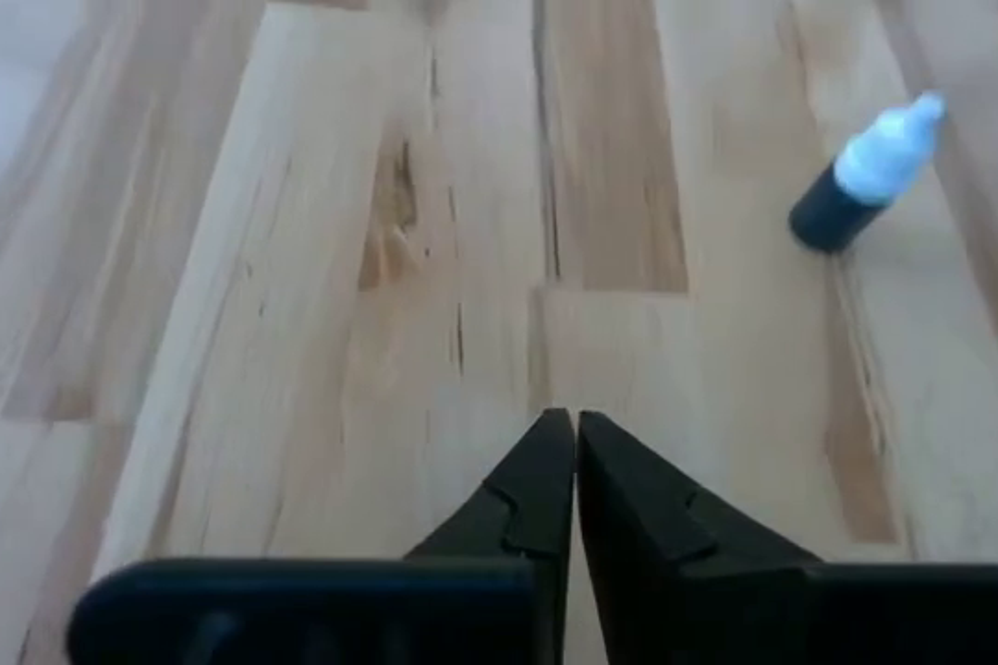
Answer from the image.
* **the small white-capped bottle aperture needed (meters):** 0.019
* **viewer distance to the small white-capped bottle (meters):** 0.147
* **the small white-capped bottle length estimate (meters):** 0.050
